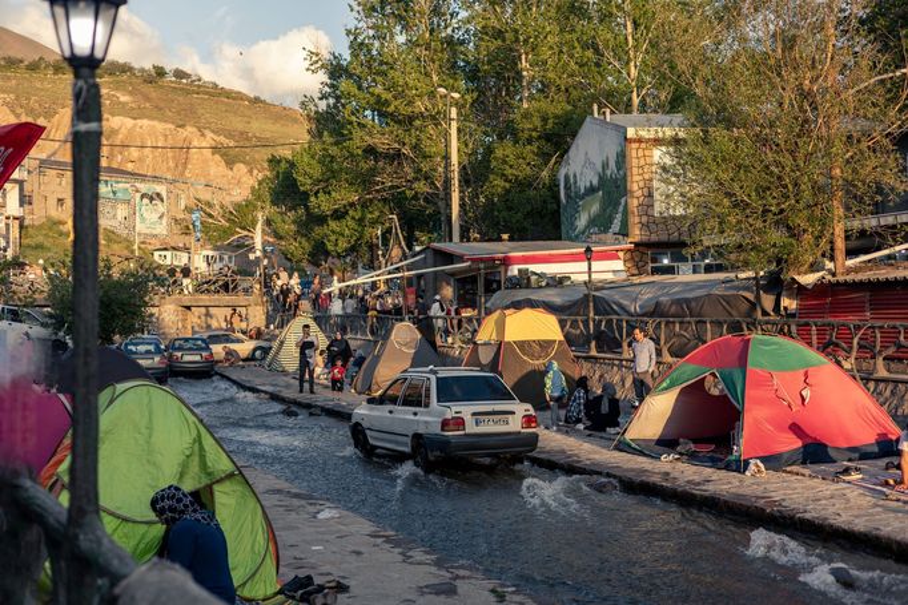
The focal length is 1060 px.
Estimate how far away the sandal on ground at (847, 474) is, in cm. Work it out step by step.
Edges: (835, 473), (862, 473)
Real size ~ 36.0 cm
Apparent size = 862 - 835 = 27 px
Distance from the camera = focal length * real size / apparent size = 1060 * 36.0 / 27 = 1413.3 cm
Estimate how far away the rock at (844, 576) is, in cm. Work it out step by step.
Edges: (834, 565), (853, 589)
Real size ~ 26.8 cm
Apparent size = sqrt((853 - 834)**2 + (589 - 565)**2) = 31 px
Distance from the camera = focal length * real size / apparent size = 1060 * 26.8 / 31 = 916.4 cm
